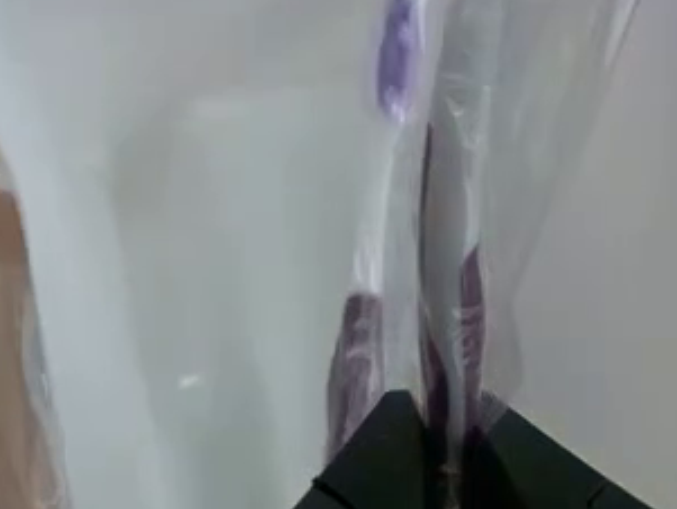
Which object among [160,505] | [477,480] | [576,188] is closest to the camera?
[477,480]

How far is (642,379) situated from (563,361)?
0.021m

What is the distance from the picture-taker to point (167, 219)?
0.173 metres

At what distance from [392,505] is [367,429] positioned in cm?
2.2

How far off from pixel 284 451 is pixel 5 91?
0.092 metres

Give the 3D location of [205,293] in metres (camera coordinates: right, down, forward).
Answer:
(-0.030, 0.009, 0.172)

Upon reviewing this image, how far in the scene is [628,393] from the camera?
176mm

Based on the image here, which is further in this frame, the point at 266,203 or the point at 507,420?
the point at 266,203

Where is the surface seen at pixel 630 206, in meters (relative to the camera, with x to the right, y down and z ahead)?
(0.076, -0.013, 0.188)

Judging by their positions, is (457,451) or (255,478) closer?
(457,451)

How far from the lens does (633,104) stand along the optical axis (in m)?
0.194

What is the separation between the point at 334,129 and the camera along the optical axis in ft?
0.578

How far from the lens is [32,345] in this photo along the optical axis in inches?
6.79

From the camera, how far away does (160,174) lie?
0.175m

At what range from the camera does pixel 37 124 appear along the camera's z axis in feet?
0.423

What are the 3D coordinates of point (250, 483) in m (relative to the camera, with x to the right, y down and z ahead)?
(-0.020, 0.052, 0.165)

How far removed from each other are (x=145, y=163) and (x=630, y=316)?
0.124 m

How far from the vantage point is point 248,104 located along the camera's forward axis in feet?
0.587

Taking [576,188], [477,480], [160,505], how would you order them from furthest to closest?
1. [576,188]
2. [160,505]
3. [477,480]

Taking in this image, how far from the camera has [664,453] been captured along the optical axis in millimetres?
174

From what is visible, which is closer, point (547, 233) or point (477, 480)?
point (477, 480)

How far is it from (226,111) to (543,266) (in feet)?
0.284
